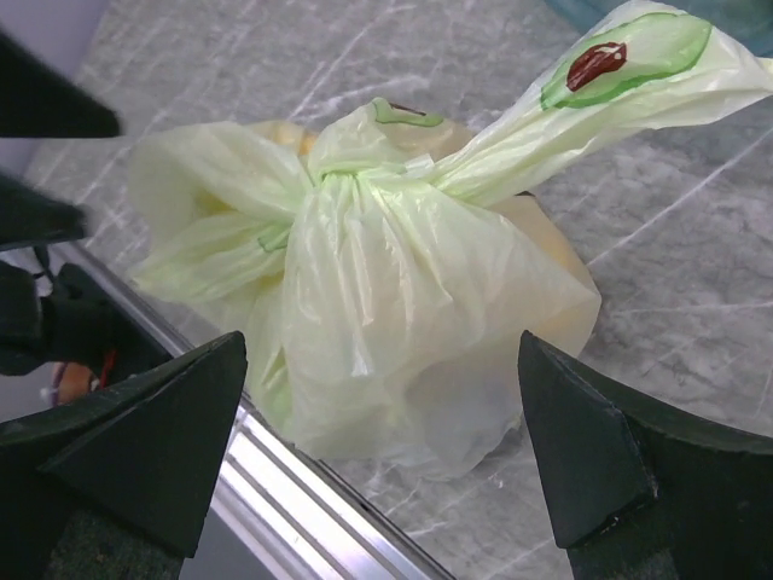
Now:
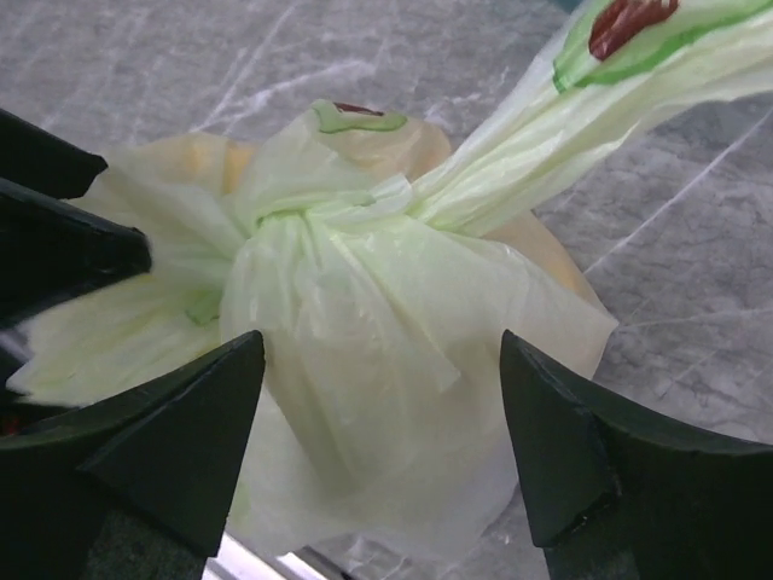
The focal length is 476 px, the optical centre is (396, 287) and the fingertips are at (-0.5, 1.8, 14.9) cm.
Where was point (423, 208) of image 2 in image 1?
[441, 180]
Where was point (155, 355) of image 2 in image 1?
[229, 273]
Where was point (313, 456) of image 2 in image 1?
[340, 350]
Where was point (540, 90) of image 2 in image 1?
[530, 106]
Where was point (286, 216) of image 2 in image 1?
[343, 175]
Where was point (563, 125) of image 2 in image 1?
[543, 132]
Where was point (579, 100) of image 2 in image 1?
[555, 117]
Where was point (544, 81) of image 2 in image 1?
[533, 101]
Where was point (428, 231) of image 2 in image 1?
[441, 196]
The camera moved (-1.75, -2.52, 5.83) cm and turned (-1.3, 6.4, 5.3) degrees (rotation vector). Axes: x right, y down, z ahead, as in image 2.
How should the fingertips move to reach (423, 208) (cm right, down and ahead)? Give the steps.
Same point in image 1: (441, 180)
Lens distortion: small
With the camera's turn undone = (441, 180) rotated by (1.3, -6.4, -5.3) degrees = (377, 168)
Parallax in x = 377 - 423 = -46 px
Pixels from centre = 377 - 396 = -19 px
Depth = (focal length * move right - pixels from centre * move ahead) / parallax = (476 * (-1.75) - (-19) * 5.83) / (-46) = (-833 - (-110.77)) / (-46) = -722.23 / (-46) = 15.7 cm
Right of the camera = (x - centre x) * depth / focal length = (423 - 396) * 15.7 / 476 = 0.9 cm
Down from the camera = (y - centre y) * depth / focal length = (208 - 287) * 15.7 / 476 = -2.6 cm
Offset = (right, down, depth) - fingertips = (0.9, -2.6, 15.7) - (-0.5, 1.8, 14.9) = (1.4, -4.4, 0.8) cm
Between the fingers? no
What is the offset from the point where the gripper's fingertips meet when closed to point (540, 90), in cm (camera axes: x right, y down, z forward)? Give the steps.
Same point in image 1: (530, 106)
Lens distortion: small
With the camera's turn undone = (530, 106) rotated by (1.3, -6.4, -5.3) degrees = (458, 89)
Parallax in x = 458 - 540 = -82 px
Pixels from centre = 458 - 396 = 62 px
Depth = (focal length * move right - pixels from centre * move ahead) / parallax = (476 * (-1.75) - 62 * 5.83) / (-82) = (-833 - 361.46) / (-82) = -1194.46 / (-82) = 14.6 cm
Right of the camera = (x - centre x) * depth / focal length = (540 - 396) * 14.6 / 476 = 4.4 cm
Down from the camera = (y - centre y) * depth / focal length = (90 - 287) * 14.6 / 476 = -6.0 cm
Offset = (right, down, depth) - fingertips = (4.4, -6.0, 14.6) - (-0.5, 1.8, 14.9) = (4.9, -7.8, -0.3) cm
Between the fingers? no
